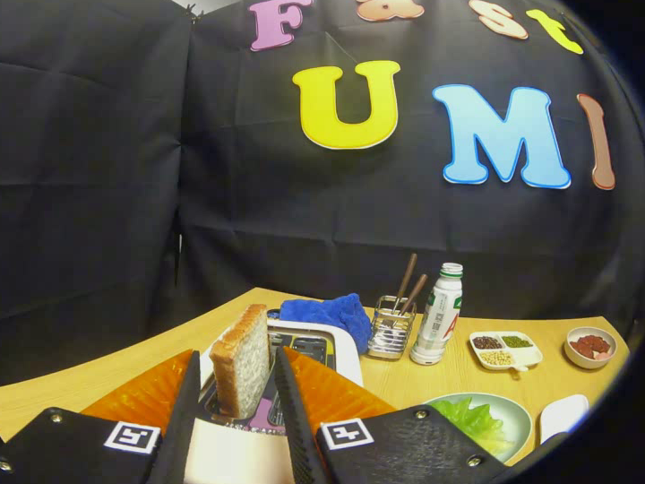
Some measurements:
### From where the camera is, is the green cap @ (452, 270) the more distant one compared to the light wooden table @ (62, 391)? Answer yes or no.
yes

### Tell me the distance between the camera and the spot at (8, 324). In cm, please.
37.7 cm

### What depth does the camera see the crumpled blue cloth @ (330, 315) at in cm?
51.8 cm

### what depth is the spot at (101, 38) at
In cm, please.
49.2 cm

### Which has more distance from the camera: the spot at (233, 176) or the spot at (148, 441)?
the spot at (233, 176)

